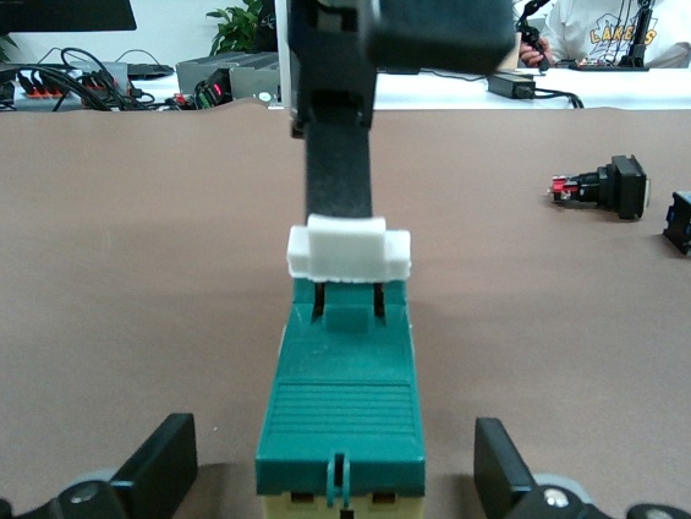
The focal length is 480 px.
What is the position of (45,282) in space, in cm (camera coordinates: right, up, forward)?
(-16.0, -1.2, 25.8)

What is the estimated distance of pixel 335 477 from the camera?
0.120 m

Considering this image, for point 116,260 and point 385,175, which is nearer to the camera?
point 116,260

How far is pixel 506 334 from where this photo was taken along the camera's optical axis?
21.0cm

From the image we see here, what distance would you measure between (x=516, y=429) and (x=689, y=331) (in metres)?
0.113

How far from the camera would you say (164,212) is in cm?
34.7

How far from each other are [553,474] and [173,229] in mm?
266

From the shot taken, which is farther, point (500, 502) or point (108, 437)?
point (108, 437)

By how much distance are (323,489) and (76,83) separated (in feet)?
2.490

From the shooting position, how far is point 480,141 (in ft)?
1.734

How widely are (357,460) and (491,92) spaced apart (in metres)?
0.978

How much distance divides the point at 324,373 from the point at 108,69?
0.852 metres

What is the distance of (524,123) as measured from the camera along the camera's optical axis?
615 mm

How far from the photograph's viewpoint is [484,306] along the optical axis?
231 mm

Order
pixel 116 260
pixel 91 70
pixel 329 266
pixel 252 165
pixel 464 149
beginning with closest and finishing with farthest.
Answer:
pixel 329 266 < pixel 116 260 < pixel 252 165 < pixel 464 149 < pixel 91 70

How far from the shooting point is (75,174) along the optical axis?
42.9 cm

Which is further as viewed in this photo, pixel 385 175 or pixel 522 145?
pixel 522 145

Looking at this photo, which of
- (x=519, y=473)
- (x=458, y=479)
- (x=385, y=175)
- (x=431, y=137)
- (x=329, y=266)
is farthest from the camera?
(x=431, y=137)

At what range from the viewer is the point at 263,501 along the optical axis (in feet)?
0.417

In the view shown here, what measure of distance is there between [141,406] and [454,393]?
0.117 metres

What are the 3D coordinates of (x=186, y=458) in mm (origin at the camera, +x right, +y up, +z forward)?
(-48, -61, 145)

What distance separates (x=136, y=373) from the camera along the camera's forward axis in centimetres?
19.2

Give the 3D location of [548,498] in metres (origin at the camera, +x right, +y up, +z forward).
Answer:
(0.045, -0.053, 0.101)
